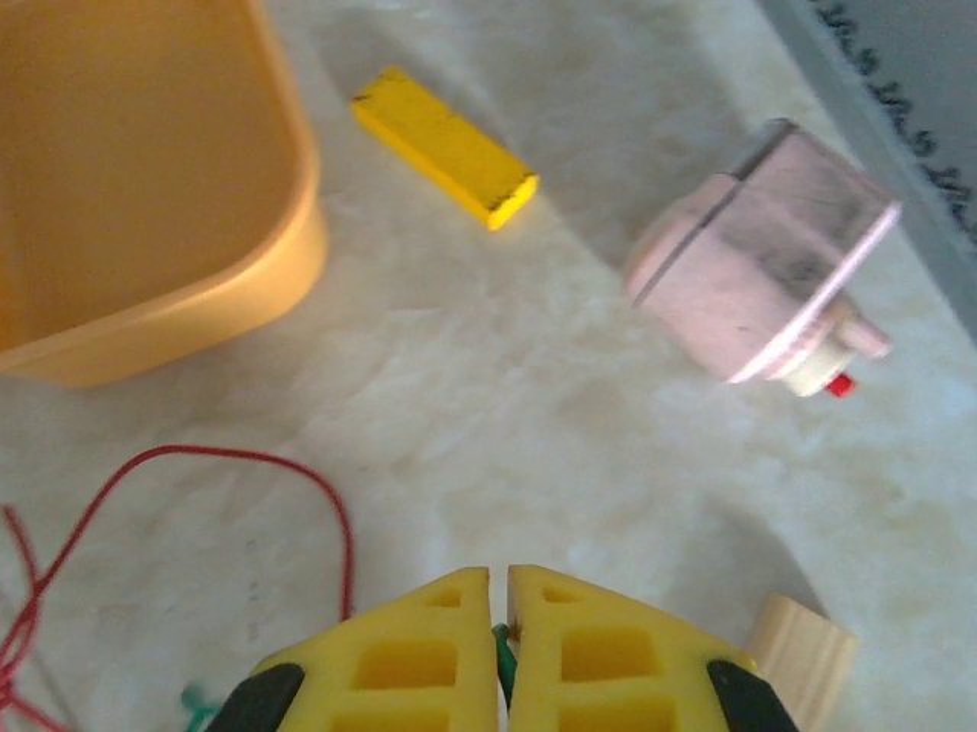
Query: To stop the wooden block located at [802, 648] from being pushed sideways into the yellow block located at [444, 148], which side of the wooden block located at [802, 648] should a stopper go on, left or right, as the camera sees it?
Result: left
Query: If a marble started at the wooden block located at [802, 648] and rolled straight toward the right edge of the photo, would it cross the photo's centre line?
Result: no
